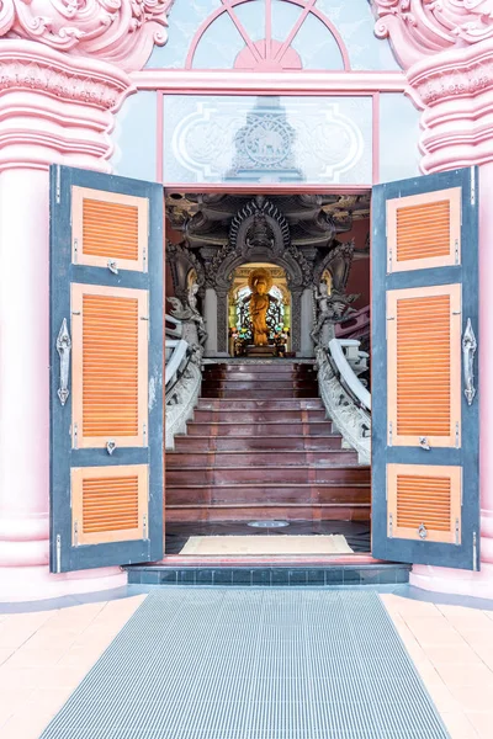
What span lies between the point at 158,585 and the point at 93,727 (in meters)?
1.90

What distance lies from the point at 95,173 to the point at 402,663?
340 centimetres

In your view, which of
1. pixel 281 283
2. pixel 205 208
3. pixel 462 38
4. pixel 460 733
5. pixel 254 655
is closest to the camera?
pixel 460 733

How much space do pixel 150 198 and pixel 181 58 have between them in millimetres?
1045

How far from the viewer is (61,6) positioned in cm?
437

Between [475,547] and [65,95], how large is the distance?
3.94 meters

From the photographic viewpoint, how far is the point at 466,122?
4512 millimetres

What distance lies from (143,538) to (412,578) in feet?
5.93

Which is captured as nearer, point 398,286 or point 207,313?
point 398,286

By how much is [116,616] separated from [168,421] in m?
3.42

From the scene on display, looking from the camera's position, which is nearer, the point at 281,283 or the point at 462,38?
the point at 462,38

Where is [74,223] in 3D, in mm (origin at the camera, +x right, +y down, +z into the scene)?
(-1101, -935, 4359)

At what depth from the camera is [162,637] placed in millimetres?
3592

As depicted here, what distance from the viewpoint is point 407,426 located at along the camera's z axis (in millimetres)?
4512

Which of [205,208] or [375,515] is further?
[205,208]

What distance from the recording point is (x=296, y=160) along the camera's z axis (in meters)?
4.72

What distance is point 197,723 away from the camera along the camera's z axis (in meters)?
2.67

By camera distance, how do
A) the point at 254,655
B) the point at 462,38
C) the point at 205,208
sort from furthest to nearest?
the point at 205,208
the point at 462,38
the point at 254,655

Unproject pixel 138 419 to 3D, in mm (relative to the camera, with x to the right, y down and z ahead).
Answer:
(-718, 332, 4535)

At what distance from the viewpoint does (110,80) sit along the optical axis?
456cm

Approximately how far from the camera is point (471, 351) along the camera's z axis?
428 centimetres

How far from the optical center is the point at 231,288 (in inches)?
479

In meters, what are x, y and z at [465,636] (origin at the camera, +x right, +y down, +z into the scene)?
(1.18, 1.43, 3.66)
